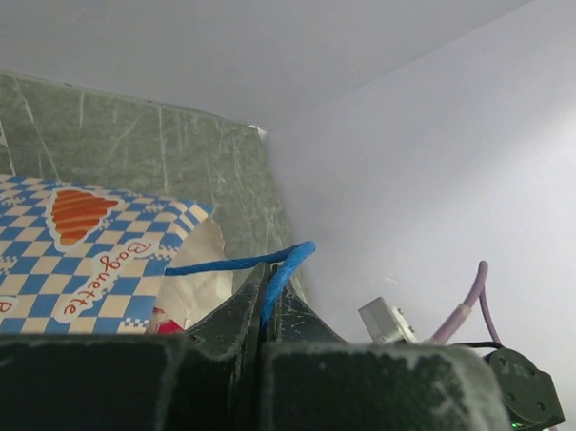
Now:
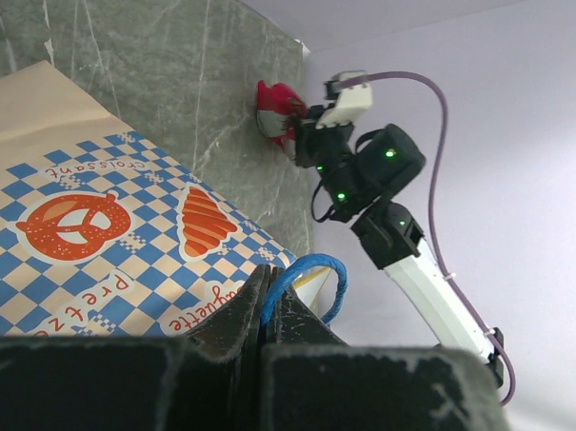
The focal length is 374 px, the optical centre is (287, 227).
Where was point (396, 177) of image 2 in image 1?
moved
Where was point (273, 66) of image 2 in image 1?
[233, 154]
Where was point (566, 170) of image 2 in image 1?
[526, 181]
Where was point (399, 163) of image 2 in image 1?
moved
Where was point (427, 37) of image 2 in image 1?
[365, 96]
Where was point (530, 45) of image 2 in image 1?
[455, 82]
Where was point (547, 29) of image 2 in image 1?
[465, 66]
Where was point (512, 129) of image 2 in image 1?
[465, 156]
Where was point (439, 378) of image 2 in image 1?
on the gripper
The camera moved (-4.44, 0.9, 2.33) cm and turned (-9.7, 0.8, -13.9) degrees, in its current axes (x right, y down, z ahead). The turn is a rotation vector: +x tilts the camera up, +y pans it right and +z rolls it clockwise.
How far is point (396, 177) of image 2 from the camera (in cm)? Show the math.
Same point in image 1: it moved, so can't triangulate
Estimated depth ≈ 44.8 cm
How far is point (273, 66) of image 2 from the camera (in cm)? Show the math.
Same point in image 1: (233, 154)
Lens distortion: small
Without the rotation = (233, 154) rotated by (9.7, -0.8, 13.9) degrees = (253, 73)
Disparity in x = 253 - 273 = -20 px
Pixels from centre = 253 - 287 = -34 px
Depth = (focal length · move right - pixels from centre · move ahead) / disparity = (374 · (-4.44) - (-34) · 2.33) / (-20) = (-1660.56 - (-79.22)) / (-20) = -1581.34 / (-20) = 79.1 cm
